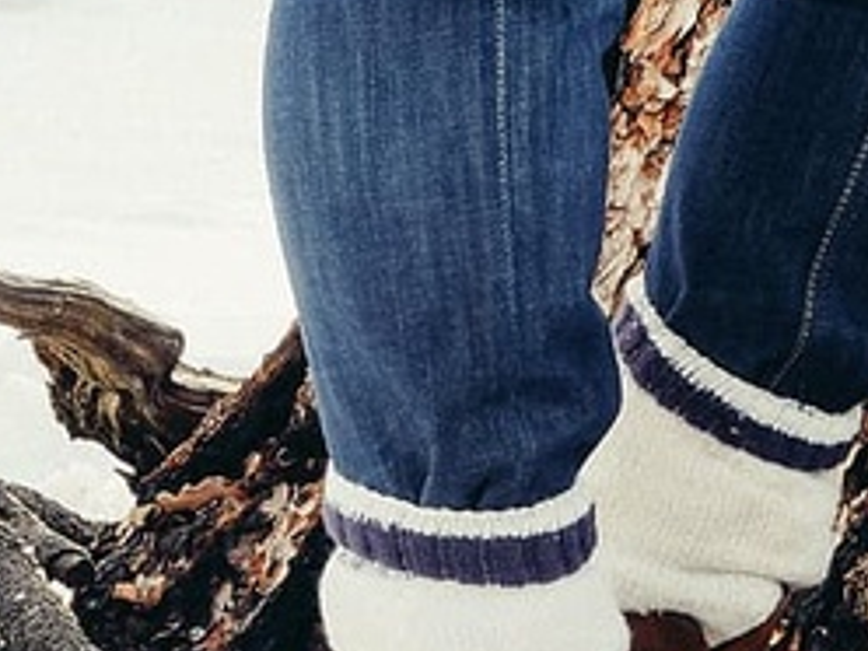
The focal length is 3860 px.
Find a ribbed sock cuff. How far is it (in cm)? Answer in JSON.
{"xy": [712, 484], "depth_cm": 156.7}
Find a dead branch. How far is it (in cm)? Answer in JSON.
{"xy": [89, 355], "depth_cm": 217.4}
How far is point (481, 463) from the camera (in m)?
1.45
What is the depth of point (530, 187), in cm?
142.6
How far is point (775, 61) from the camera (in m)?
1.54
